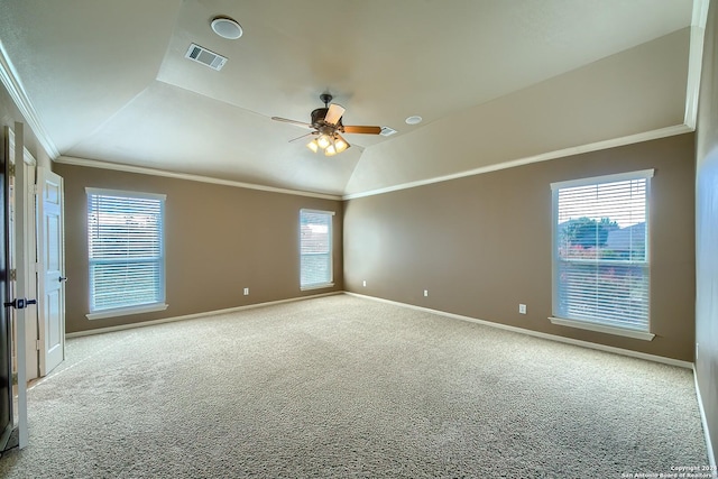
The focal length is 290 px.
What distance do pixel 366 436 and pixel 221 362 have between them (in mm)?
2040

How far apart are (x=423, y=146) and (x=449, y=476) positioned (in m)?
4.34

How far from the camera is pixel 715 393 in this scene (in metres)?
1.67

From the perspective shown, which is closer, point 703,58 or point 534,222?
point 703,58

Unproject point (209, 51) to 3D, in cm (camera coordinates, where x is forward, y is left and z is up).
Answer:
(268, 139, 175)

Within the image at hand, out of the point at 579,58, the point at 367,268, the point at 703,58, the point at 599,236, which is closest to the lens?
the point at 703,58

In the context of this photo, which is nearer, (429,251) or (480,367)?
(480,367)

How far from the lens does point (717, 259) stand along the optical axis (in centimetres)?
167

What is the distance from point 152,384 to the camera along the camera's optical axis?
9.12ft

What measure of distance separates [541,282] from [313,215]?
191 inches

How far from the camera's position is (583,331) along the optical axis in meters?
3.76

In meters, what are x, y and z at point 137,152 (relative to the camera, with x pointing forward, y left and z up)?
(4.37, 3.35, 1.32)

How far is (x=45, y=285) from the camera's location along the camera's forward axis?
3008 mm

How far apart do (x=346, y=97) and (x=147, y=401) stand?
3.65 m

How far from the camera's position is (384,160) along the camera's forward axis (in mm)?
5668

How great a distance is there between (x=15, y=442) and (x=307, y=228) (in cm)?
532

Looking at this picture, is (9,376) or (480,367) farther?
(480,367)

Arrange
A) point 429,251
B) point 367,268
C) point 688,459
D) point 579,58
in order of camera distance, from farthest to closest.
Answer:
point 367,268
point 429,251
point 579,58
point 688,459

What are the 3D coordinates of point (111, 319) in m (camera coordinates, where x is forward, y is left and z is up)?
(4.42, 3.79, -1.22)

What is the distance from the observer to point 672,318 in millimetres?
3184

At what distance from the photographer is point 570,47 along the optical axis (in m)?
2.53

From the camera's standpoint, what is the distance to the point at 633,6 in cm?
208

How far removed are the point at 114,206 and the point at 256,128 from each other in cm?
252
